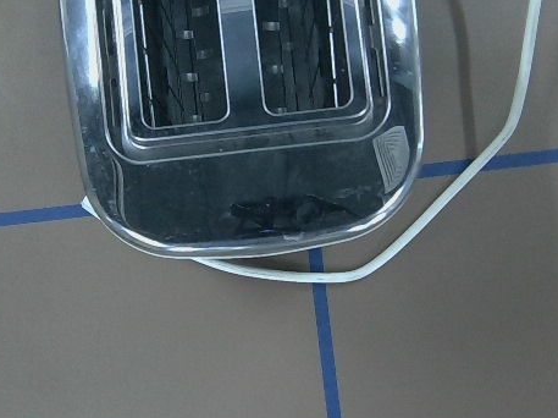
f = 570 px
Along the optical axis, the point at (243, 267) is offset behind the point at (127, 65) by 16.3cm.
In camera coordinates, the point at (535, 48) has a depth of 43.5cm.
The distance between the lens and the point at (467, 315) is 41.8cm.
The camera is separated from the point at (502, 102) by 43.1cm.
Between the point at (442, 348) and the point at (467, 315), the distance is 3.0cm.
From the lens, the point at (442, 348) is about 41.5cm away.
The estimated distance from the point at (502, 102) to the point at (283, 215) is 26.4cm.
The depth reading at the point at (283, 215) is 23.8cm.
